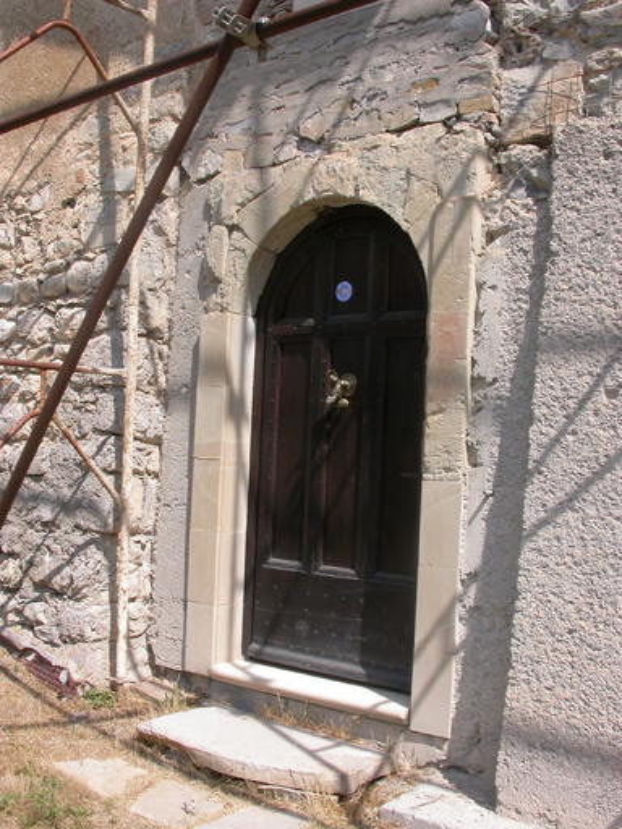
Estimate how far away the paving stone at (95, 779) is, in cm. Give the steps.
Opposite edges: (56, 770), (144, 770)
True size ~ 34.9 cm
Size in pixels = 144 - 56 = 88 px
Focal length ~ 820 px
Depth = focal length * true size / size in pixels = 820 * 34.9 / 88 = 325.2 cm
